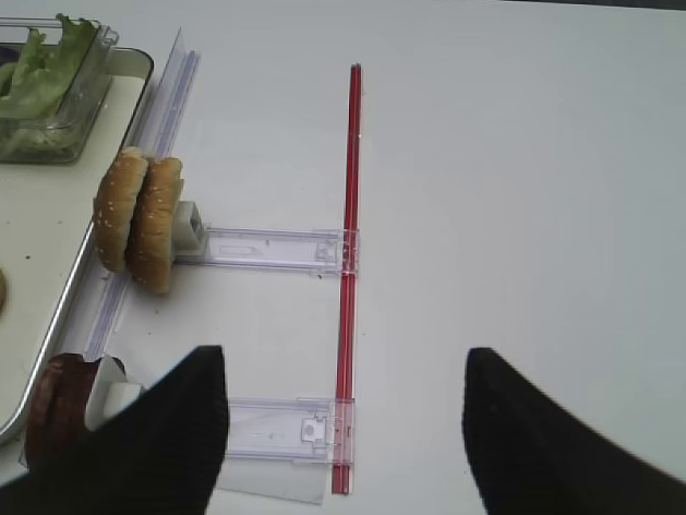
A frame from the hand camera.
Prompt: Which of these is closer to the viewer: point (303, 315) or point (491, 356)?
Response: Point (491, 356).

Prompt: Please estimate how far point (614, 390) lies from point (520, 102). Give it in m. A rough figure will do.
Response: 0.28m.

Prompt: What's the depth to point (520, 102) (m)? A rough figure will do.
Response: 0.51m.

